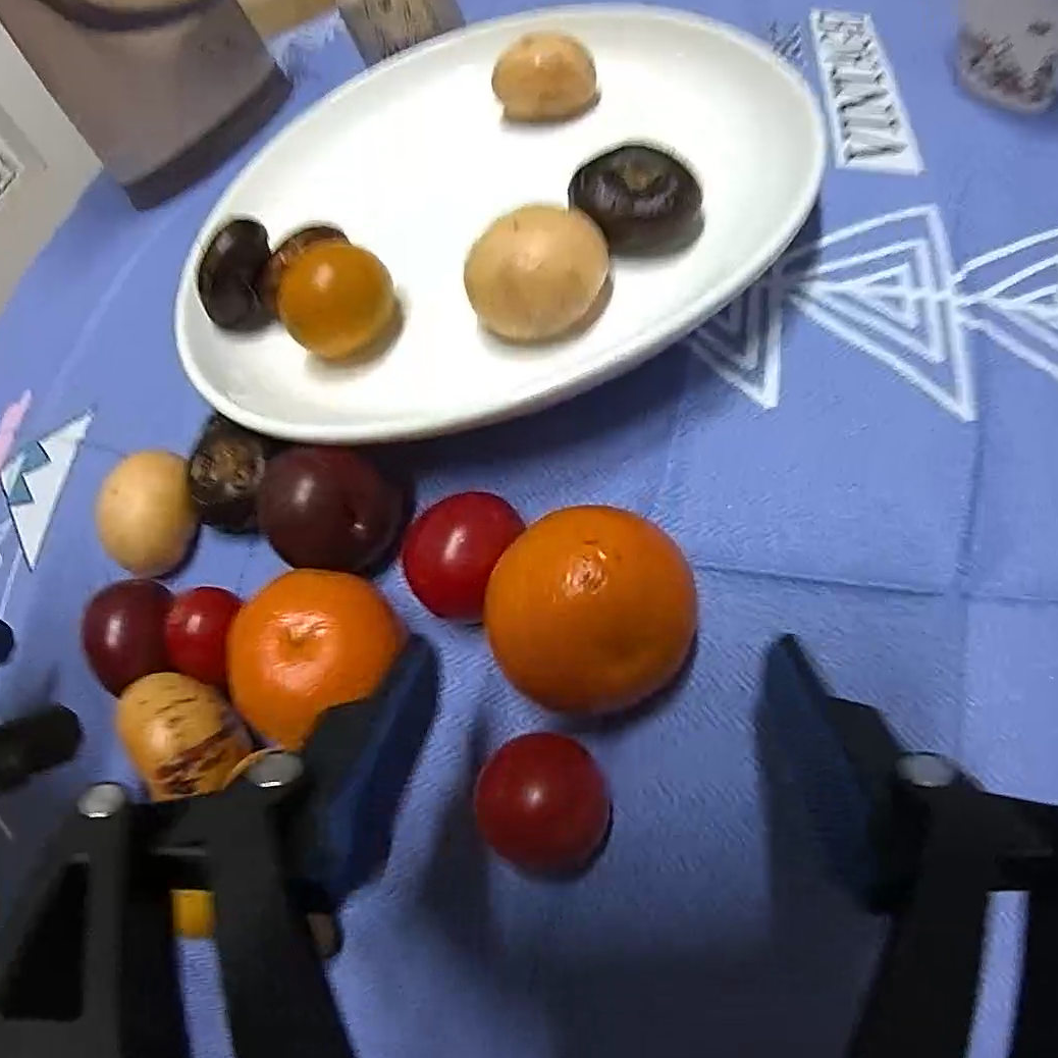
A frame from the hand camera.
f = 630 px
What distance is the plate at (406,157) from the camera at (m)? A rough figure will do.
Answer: 0.26 m
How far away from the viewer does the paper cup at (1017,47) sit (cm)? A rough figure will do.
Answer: 18 cm
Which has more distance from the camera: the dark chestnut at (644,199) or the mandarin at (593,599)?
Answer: The dark chestnut
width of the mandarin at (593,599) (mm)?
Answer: 45 mm
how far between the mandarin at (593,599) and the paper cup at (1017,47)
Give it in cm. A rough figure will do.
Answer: 31 cm
